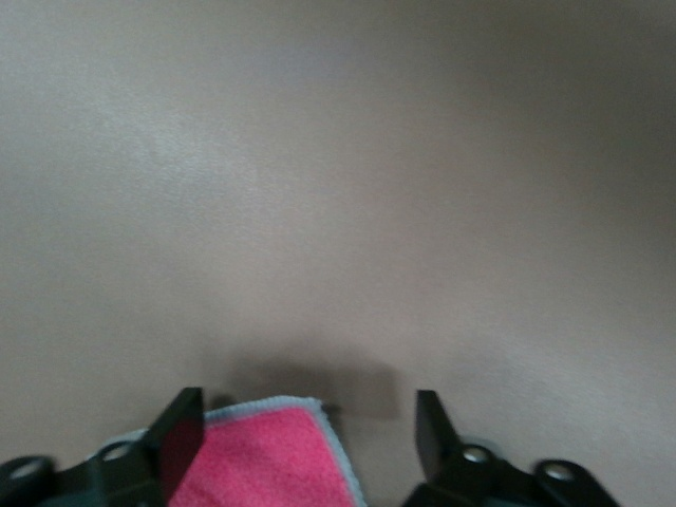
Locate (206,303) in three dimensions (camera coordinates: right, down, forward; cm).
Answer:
(-5.3, 1.9, 16.2)

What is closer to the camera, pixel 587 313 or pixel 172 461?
pixel 172 461

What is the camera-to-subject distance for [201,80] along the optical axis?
169 mm

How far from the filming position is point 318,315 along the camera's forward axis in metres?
0.163

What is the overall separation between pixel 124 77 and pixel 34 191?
59 millimetres

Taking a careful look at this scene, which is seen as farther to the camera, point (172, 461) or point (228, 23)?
point (228, 23)

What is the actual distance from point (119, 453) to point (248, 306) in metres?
0.067

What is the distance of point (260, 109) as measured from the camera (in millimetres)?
169

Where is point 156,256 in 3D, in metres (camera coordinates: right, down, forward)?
(-0.073, 0.000, 0.163)

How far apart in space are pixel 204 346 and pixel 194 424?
29 mm

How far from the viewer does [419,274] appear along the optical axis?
0.166 m

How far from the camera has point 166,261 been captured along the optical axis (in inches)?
6.40

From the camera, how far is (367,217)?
167 millimetres

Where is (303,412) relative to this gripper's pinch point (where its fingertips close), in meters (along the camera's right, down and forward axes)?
(-0.003, 0.001, -0.007)

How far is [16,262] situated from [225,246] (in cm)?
8.2

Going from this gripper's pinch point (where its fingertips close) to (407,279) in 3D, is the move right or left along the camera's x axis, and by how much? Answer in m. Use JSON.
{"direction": "right", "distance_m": 0.038}

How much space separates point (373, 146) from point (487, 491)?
12.7 centimetres

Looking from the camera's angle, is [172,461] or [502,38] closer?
[172,461]

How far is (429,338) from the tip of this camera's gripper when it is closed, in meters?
0.053

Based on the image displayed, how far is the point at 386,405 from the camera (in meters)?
0.162

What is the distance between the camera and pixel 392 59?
173 millimetres

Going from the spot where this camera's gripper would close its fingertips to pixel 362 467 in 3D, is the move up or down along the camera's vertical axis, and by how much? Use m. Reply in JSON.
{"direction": "down", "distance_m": 0.024}

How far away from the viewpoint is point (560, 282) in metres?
0.169

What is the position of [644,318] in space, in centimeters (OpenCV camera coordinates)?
(12.7, 2.6, 16.9)

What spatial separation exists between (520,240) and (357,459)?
0.111m
